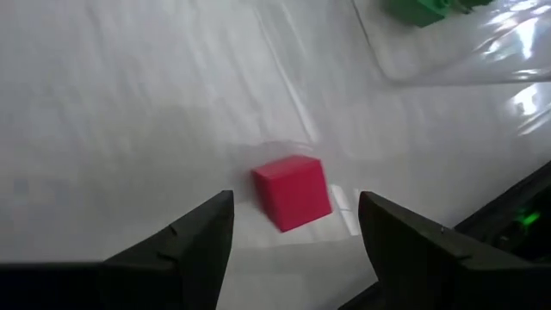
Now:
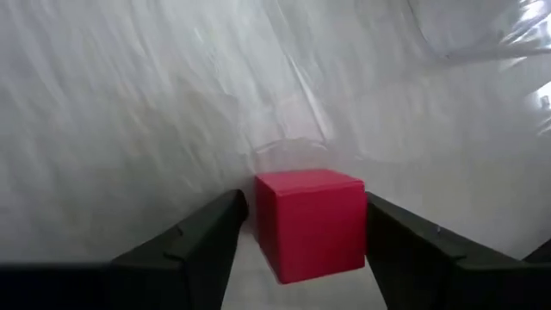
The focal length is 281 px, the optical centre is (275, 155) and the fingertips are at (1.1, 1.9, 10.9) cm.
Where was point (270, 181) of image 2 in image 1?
[262, 171]
